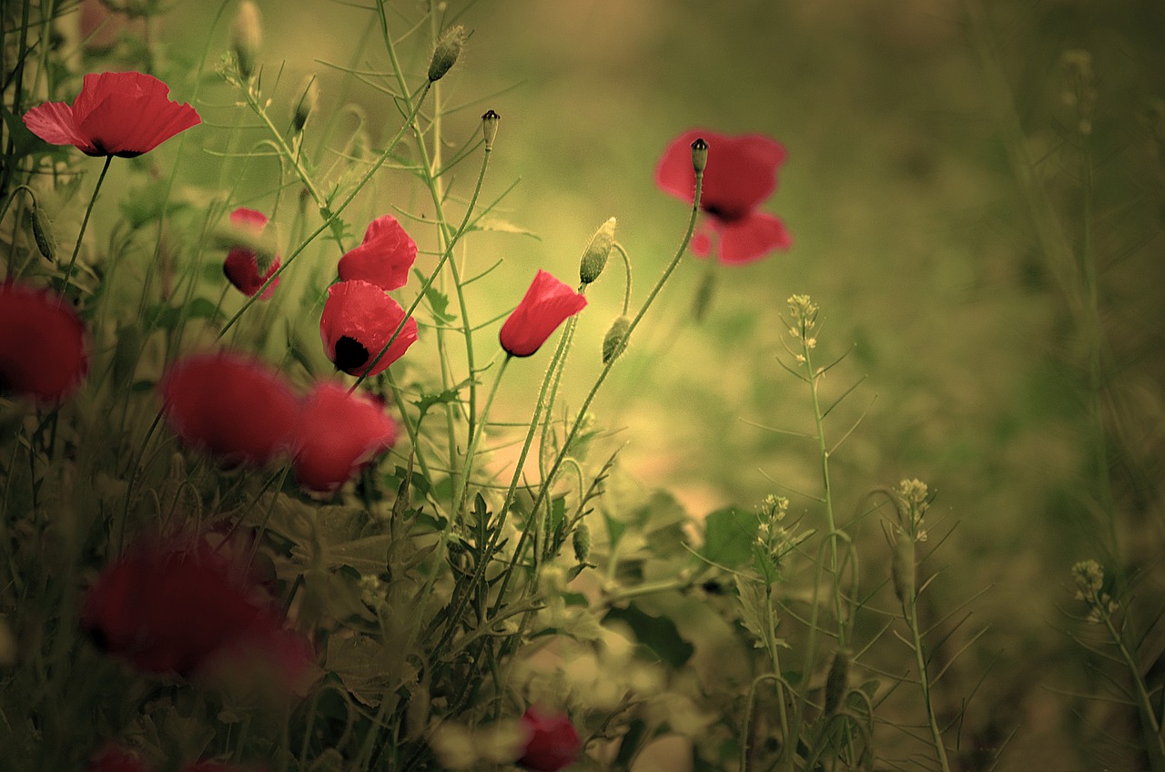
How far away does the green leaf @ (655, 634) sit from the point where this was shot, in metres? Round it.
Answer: 0.68
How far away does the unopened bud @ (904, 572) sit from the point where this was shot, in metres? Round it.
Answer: 0.51
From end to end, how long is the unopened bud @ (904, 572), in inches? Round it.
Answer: 1
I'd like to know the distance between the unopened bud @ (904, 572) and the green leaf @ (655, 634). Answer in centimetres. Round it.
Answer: 18
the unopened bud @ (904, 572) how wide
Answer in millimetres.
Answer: 8
